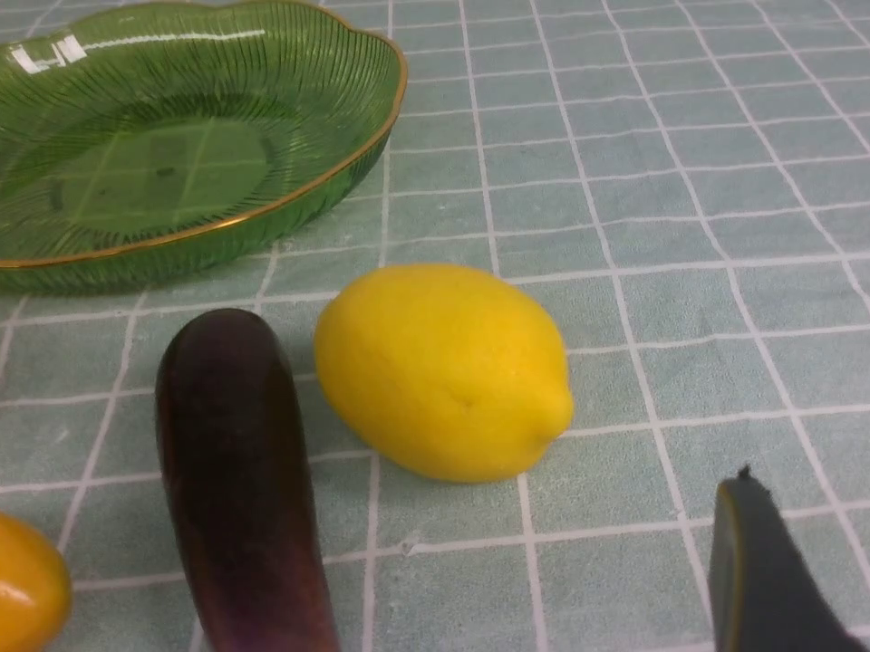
Prompt: What does the lemon measure across (inches)?
Response: 3.1 inches

Prompt: Give me the depth of the lemon. Give it in inches.
Response: 9.1 inches

